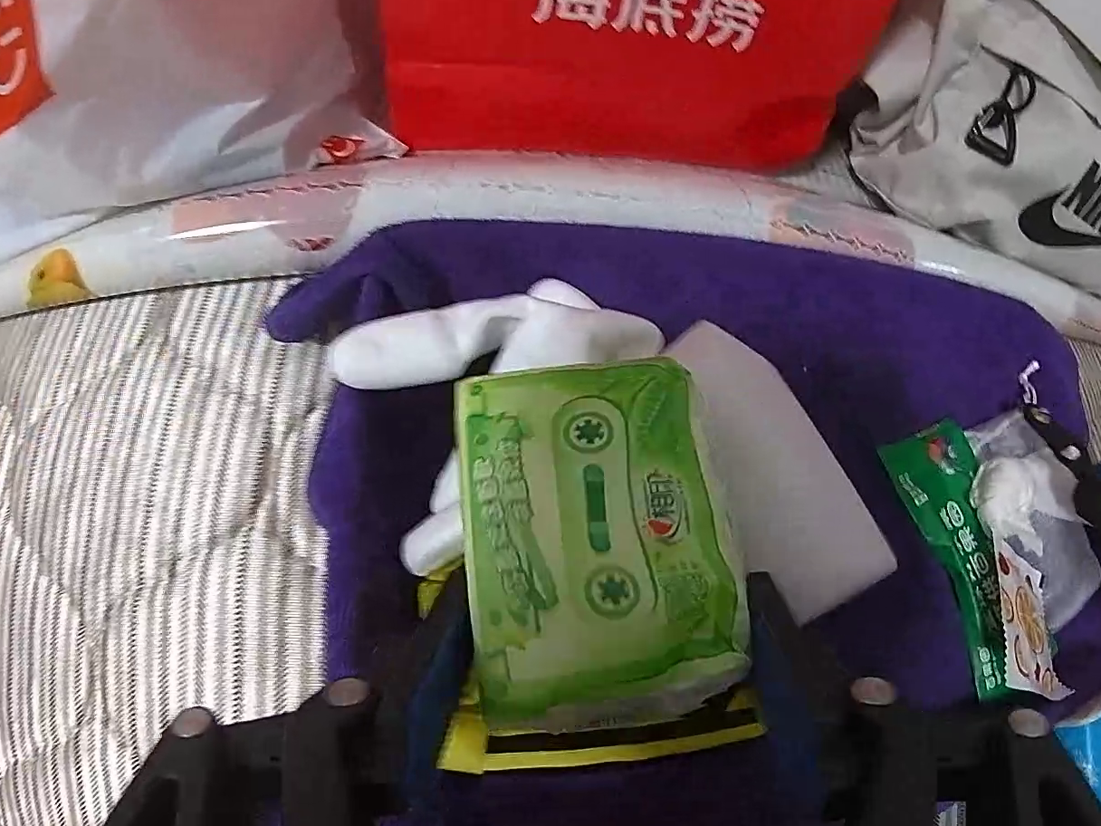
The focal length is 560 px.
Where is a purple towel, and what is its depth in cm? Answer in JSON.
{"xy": [877, 350], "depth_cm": 23.0}
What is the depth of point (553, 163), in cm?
20.8
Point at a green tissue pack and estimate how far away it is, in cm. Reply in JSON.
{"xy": [606, 574], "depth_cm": 9.9}
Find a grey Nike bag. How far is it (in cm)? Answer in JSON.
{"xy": [998, 137], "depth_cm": 21.9}
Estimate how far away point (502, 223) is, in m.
0.184
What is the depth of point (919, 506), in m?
0.198
